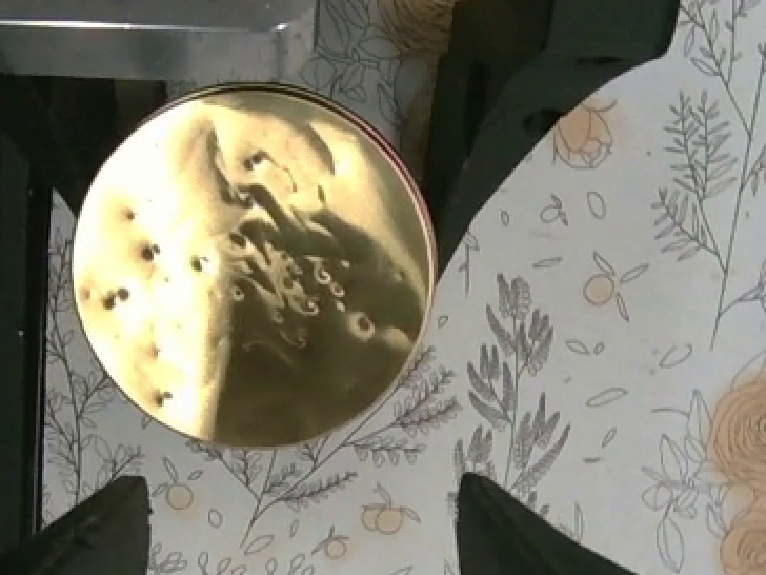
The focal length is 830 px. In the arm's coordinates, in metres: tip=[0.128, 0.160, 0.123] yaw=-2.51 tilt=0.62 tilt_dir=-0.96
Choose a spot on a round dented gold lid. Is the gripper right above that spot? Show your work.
Round dented gold lid: pixel (255, 253)
Spot straight below the gripper: (302, 414)
Offset right in the picture ≈ -0.010 m
Offset up in the picture ≈ 0.038 m
Picture right, in the arm's axes = (cos(yaw), sin(yaw)) = (cos(-2.51), sin(-2.51)) = (-0.807, -0.590)
Picture up, in the arm's axes = (-sin(yaw), cos(yaw)) = (0.590, -0.807)
Move = offset right × picture right + offset up × picture up = -0.010 × (-0.807, -0.590) + 0.038 × (0.590, -0.807) = (0.030, -0.025) m
New position = tip + move = (0.128, 0.160) + (0.030, -0.025) = (0.158, 0.135) m
Length of the move = √(0.030² + (-0.025)²) = 0.039 m
Lined up (within 0.02 m)? 0.039 ≥ 0.02, so no
